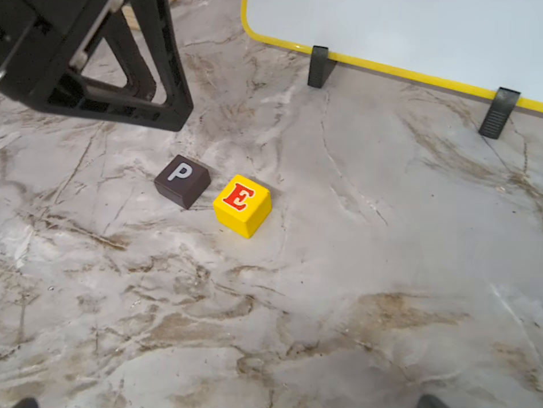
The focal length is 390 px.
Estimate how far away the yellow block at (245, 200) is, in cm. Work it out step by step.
Real span: about 3.3 cm
Opposite edges: (227, 226), (258, 184)
Span in the image = sqrt((258 - 227)^2 + (226 - 184)^2) = 52 px
Depth = focal length * real span / span in the image = 390 * 3.3 / 52 = 24.8 cm
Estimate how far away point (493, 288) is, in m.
0.216
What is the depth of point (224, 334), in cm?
22.5
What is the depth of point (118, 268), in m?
0.263
